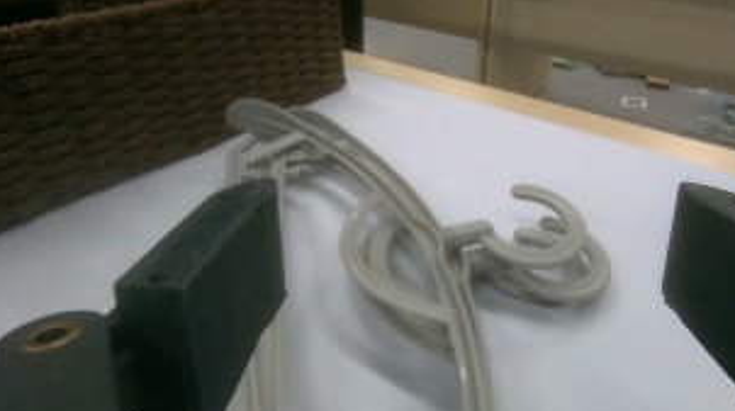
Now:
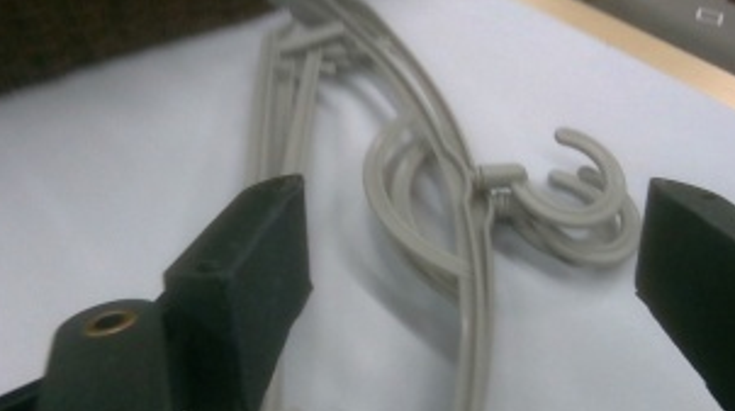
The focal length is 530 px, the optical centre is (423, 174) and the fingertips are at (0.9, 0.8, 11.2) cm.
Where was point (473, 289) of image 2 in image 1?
[463, 333]
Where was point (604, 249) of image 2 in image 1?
[580, 285]
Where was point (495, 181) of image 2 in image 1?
[465, 238]
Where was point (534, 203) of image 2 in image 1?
[504, 251]
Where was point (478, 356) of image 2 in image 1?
[480, 400]
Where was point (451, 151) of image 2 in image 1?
[419, 220]
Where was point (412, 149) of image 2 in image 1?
[383, 226]
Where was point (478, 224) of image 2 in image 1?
[456, 279]
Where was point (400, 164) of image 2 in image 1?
[374, 240]
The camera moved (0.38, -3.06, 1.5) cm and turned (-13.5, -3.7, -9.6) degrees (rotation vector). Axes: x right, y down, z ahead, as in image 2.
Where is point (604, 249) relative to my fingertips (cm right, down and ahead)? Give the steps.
In image 1: (580, 285)
Lens distortion: small
With the camera's turn undone = (580, 285) rotated by (13.5, 3.7, 9.6) degrees = (603, 187)
Shift in y = 187 - 249 = -62 px
Pixels from centre = 187 - 174 = 13 px
Depth = (focal length * move down - pixels from centre * move ahead) / shift = (530 * (-3.06) - 13 * 1.5) / (-62) = (-1621.8 - 19.5) / (-62) = -1641.3 / (-62) = 26.5 cm
Right of the camera = (x - centre x) * depth / focal length = (604 - 423) * 26.5 / 530 = 9.1 cm
Down from the camera = (y - centre y) * depth / focal length = (249 - 174) * 26.5 / 530 = 3.8 cm
From the fingertips = (right, down, depth) - fingertips = (9.1, 3.8, 26.5) - (0.9, 0.8, 11.2) = (8.2, 3.0, 15.3) cm
Would closing now pinch that exact spot? no
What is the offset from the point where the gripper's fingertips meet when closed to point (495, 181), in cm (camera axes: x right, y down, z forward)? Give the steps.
In image 1: (465, 238)
Lens distortion: small
With the camera's turn undone = (465, 238) rotated by (13.5, 3.7, 9.6) degrees = (499, 122)
Shift in y = 122 - 181 = -59 px
Pixels from centre = 122 - 174 = -52 px
Depth = (focal length * move down - pixels from centre * move ahead) / shift = (530 * (-3.06) - (-52) * 1.5) / (-59) = (-1621.8 - (-78)) / (-59) = -1543.8 / (-59) = 26.2 cm
Right of the camera = (x - centre x) * depth / focal length = (495 - 423) * 26.2 / 530 = 3.6 cm
Down from the camera = (y - centre y) * depth / focal length = (181 - 174) * 26.2 / 530 = 0.3 cm
From the fingertips = (right, down, depth) - fingertips = (3.6, 0.3, 26.2) - (0.9, 0.8, 11.2) = (2.7, -0.5, 15.0) cm
Would closing now pinch that exact spot? no
